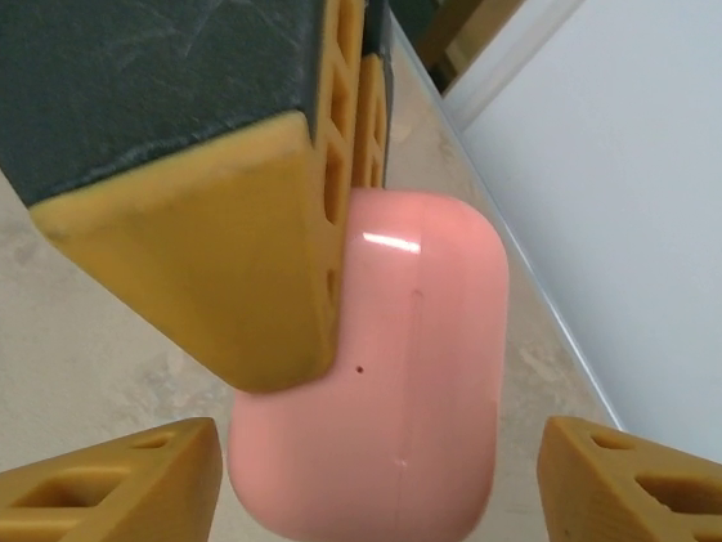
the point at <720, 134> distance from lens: 476 millimetres
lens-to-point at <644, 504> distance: 62 millimetres
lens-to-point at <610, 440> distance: 81 millimetres
